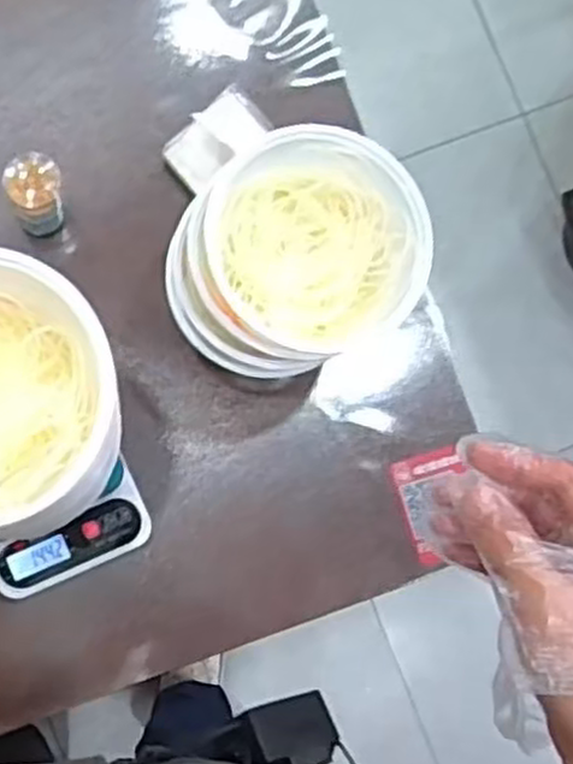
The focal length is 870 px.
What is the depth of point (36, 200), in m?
0.734
